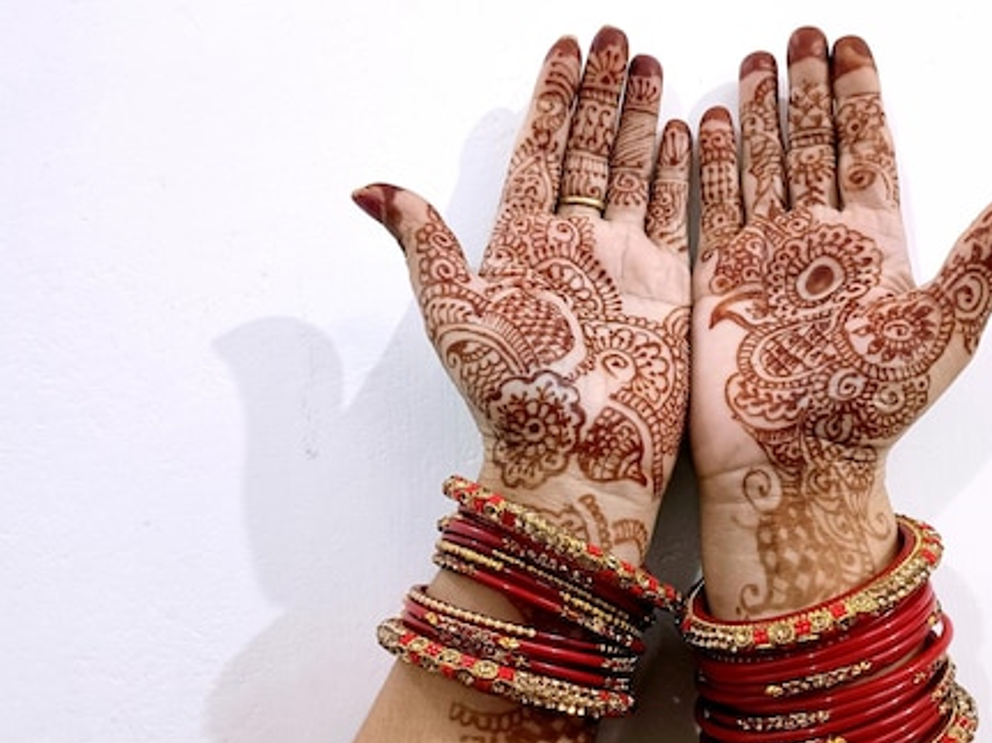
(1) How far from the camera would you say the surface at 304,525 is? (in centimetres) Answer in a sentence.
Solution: The distance between the lens and the surface at 304,525 is 45 cm.
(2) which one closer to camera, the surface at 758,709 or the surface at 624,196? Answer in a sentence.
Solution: Between the surface at 758,709 and the surface at 624,196, the one that comes first in depth is the surface at 758,709.
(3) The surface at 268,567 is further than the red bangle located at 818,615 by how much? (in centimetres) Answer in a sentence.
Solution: How much farther the surface at 268,567 is than the red bangle located at 818,615 from the camera: 7 cm.
